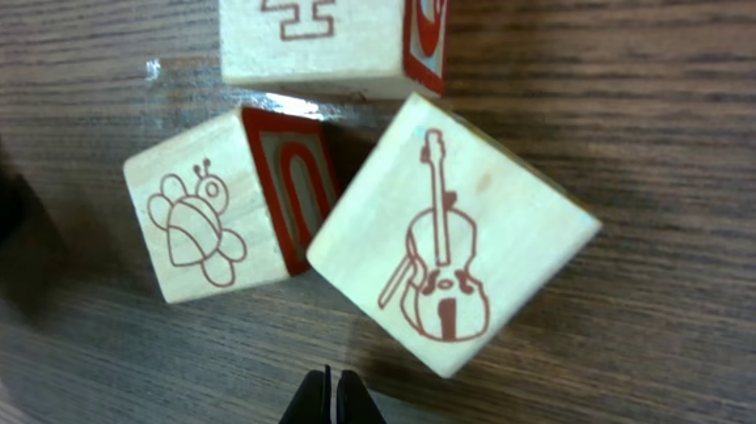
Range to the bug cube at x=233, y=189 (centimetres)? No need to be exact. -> 7 cm
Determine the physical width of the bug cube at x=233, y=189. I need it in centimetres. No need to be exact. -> 4 cm
